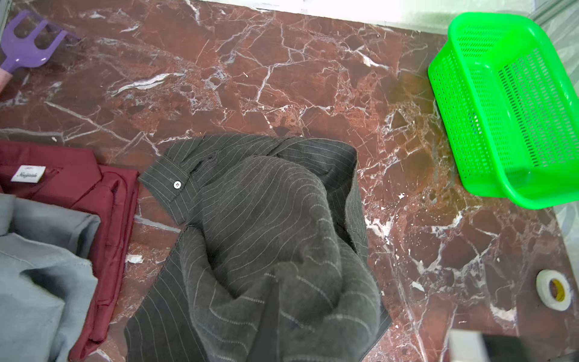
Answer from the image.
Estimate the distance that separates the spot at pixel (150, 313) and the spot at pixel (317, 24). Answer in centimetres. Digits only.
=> 58.5
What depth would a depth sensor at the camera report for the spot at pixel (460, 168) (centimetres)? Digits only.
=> 43.2
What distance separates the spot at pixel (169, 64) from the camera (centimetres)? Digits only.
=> 37.7
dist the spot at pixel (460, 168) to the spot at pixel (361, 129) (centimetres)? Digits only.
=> 22.7
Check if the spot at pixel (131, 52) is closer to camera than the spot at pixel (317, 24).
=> yes
